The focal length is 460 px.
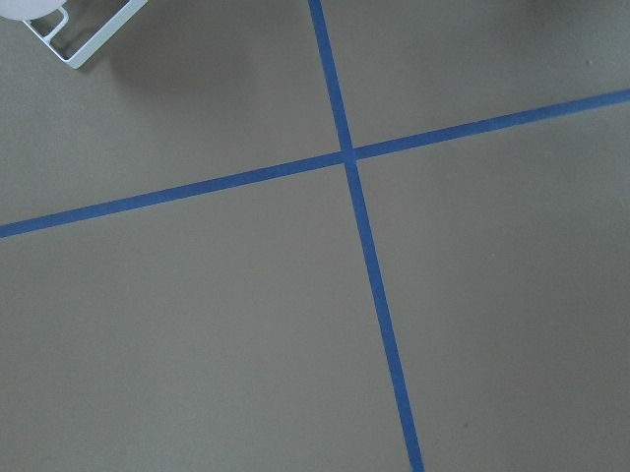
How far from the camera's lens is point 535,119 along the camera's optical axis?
36.5cm

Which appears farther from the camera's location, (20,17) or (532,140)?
(532,140)

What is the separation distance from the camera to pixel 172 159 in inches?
14.64

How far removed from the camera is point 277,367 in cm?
36.3

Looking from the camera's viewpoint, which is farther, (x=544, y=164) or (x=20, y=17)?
(x=544, y=164)

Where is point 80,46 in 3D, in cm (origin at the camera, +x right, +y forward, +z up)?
(-19.2, 37.3, 15.7)

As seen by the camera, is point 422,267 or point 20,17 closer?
point 20,17

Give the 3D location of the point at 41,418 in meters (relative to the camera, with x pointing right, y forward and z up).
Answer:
(-0.220, 0.367, -0.145)

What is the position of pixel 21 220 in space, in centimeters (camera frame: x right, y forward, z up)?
(-24.1, 37.3, 1.5)

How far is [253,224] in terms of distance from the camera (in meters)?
0.37

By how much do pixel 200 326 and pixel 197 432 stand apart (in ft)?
0.27

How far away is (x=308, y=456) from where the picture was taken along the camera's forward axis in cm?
36.0

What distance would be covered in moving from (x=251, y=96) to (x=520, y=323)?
0.919 feet

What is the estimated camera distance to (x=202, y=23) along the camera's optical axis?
14.77 inches

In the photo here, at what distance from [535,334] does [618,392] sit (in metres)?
0.08

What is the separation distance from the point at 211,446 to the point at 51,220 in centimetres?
22.3

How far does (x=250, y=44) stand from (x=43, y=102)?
0.18 m

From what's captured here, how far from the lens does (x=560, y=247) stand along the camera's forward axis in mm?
361

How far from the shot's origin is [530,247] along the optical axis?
362 millimetres

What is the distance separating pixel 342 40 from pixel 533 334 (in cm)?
28.0

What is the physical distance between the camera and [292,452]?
1.182 ft
